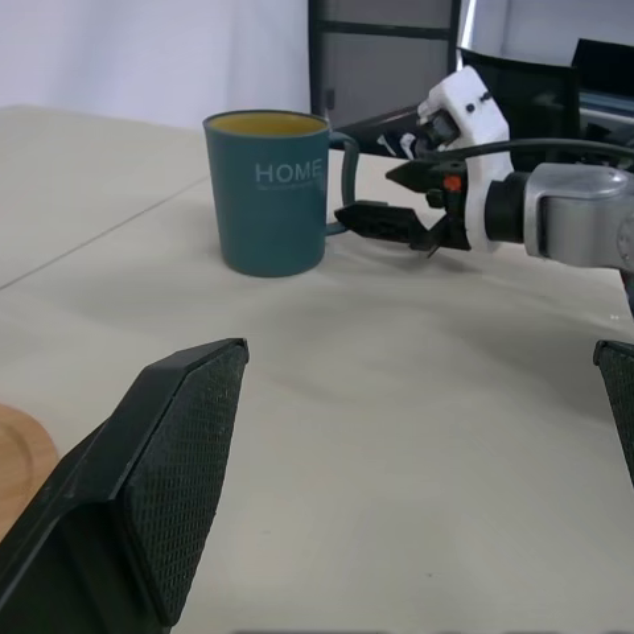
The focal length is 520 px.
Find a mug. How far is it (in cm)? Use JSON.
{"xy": [267, 190], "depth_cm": 32.0}
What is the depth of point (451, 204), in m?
0.351
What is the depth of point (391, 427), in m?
0.245
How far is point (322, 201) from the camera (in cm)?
35.7
